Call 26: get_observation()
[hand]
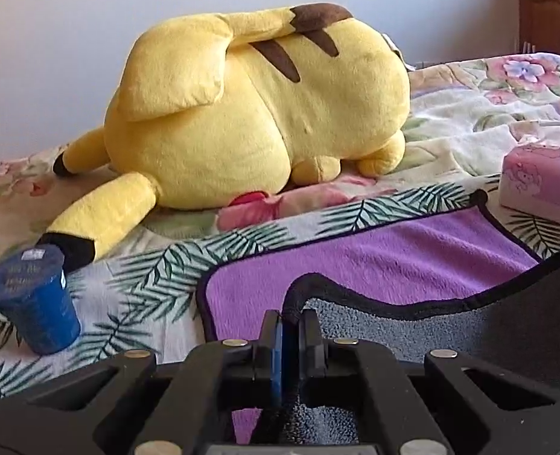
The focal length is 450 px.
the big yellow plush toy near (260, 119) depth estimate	48 cm
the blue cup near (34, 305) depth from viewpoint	28 cm
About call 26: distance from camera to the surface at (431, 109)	71 cm
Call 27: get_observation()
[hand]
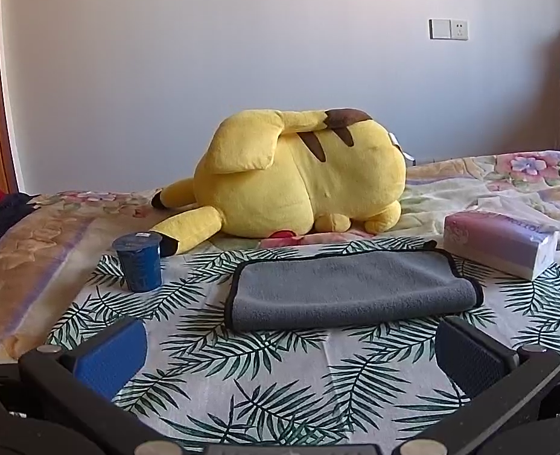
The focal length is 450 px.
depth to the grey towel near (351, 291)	52 cm
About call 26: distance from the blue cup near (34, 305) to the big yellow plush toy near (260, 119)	31 cm
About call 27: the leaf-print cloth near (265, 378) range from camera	39 cm
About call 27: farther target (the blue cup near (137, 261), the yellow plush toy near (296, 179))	the yellow plush toy
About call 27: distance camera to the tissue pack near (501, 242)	54 cm
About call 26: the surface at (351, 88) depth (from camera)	50 cm
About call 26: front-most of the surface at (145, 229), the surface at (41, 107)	the surface at (145, 229)
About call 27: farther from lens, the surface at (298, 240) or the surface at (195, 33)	the surface at (195, 33)
